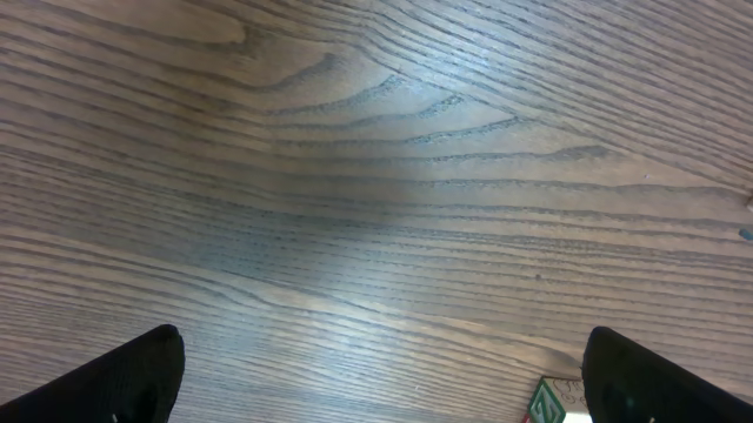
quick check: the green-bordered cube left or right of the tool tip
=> Right
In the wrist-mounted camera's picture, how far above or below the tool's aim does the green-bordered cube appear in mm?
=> Down by 139 mm
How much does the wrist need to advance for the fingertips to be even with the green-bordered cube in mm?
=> Approximately 91 mm
